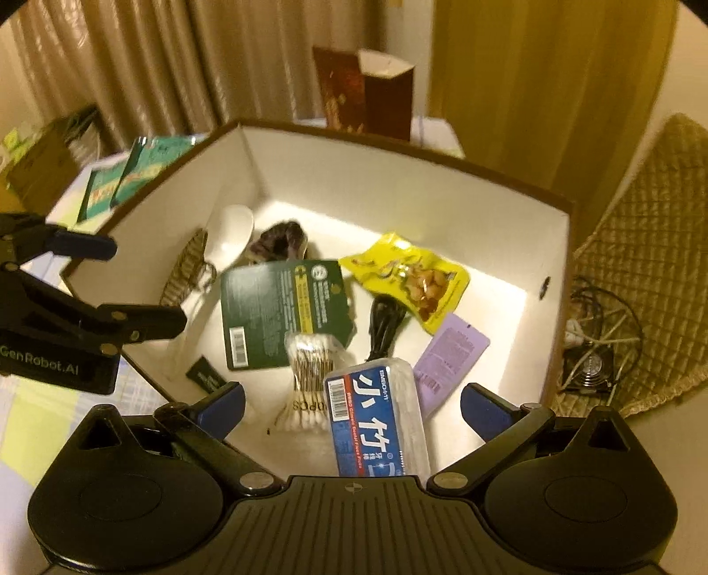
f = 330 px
Question: Give me the depth of the blue floss-pick case located at 371,416. Report lengths in centimetres. Round it.
Answer: 19

Question: How far away does the surface at 288,181 sit from the point where this was shot? Report lengths in centimetres. Round it.
Answer: 35

Question: how far away is the surface at 156,151 from the camera in this shot
Report lengths in centimetres. Round it.
Answer: 44

Question: which of the surface at 315,59 and the surface at 243,64 does the camera see from farther away
Answer: surface at 243,64

Question: What is the depth value of the surface at 257,99? Report lengths in centimetres. Round it.
Answer: 123

Question: If you measured straight from the surface at 288,181 to the blue floss-pick case located at 371,416 with a ruler, what would you get? Report lengths in centimetres. Round it.
Answer: 27

Question: Tell me how far it is between the surface at 257,99 and the surface at 156,151. Report lengths in centimetres. Round it.
Answer: 103

Question: Which one is more distant from the lens: the surface at 602,302 or the surface at 290,312?
Answer: surface at 602,302

